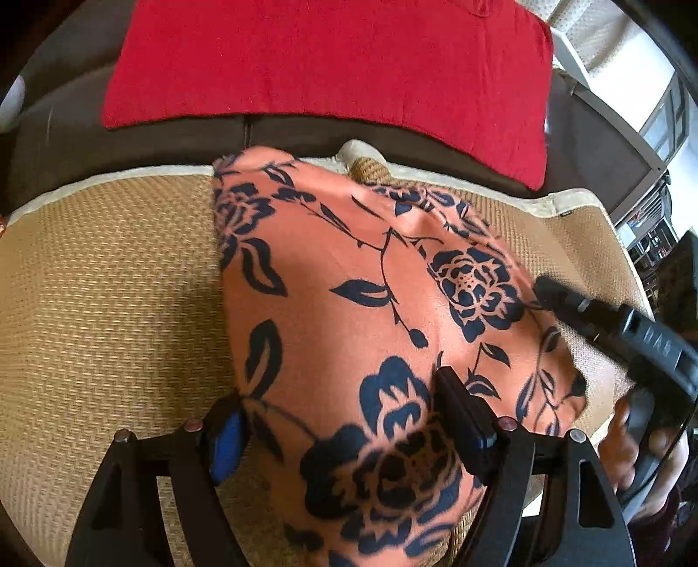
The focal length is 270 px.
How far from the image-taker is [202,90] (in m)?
0.22

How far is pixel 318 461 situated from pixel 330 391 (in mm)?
27

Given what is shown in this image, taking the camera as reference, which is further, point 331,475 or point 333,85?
point 333,85

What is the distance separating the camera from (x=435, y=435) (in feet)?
0.32

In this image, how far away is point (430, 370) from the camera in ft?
0.37

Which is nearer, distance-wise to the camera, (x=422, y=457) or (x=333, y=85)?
(x=422, y=457)

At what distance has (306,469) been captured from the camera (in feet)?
0.26

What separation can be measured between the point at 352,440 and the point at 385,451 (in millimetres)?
15

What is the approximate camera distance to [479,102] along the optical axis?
1.096 feet

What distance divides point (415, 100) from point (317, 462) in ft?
1.43

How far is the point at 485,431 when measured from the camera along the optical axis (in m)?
0.07

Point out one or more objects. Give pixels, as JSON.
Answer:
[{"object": "woven tan mat", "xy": [109, 284]}, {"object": "red cloth", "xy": [327, 66]}, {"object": "dark brown sofa", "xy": [66, 144]}]

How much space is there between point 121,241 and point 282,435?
0.753 feet

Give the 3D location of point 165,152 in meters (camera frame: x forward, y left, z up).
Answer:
(0.255, 0.242, 0.193)

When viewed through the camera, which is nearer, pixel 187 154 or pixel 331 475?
pixel 331 475

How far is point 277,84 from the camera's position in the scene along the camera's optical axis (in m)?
0.25

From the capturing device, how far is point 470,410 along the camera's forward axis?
8.8cm

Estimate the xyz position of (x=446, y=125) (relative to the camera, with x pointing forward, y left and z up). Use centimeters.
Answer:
(34.4, -16.0, 27.7)
